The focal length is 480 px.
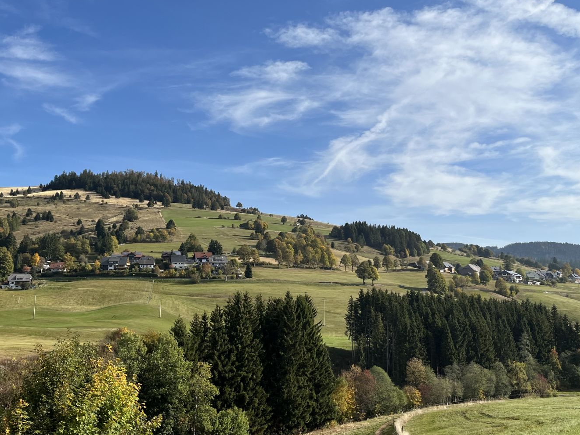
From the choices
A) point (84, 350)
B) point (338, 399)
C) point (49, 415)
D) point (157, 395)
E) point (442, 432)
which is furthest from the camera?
point (338, 399)

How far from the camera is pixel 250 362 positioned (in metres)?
61.0

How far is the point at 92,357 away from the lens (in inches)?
1386

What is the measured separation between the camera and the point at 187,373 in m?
50.6

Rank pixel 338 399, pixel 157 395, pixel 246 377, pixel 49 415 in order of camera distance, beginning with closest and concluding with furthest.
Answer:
1. pixel 49 415
2. pixel 157 395
3. pixel 246 377
4. pixel 338 399

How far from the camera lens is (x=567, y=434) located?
2898 cm

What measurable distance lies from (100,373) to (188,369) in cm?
2124

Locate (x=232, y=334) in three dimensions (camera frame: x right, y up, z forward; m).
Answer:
(-7.25, -14.84, 61.99)

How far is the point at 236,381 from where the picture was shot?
5976cm

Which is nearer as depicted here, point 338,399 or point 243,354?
point 243,354

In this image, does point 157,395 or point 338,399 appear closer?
point 157,395

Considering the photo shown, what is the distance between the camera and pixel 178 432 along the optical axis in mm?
49831

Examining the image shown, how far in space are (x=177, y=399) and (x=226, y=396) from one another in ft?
33.6

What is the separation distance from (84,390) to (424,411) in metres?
41.5

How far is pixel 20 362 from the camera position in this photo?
5366 cm

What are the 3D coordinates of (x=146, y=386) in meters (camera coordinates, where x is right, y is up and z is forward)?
(-14.27, -17.05, 49.80)

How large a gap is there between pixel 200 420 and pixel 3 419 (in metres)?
25.1

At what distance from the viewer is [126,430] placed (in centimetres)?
3105

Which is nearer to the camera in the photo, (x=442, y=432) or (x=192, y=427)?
(x=442, y=432)

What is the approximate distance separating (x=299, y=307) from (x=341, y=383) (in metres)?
18.4

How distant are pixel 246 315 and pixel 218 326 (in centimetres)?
386

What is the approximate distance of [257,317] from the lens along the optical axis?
66538mm

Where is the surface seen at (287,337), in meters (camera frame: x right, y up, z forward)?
(-0.24, -16.05, 64.94)
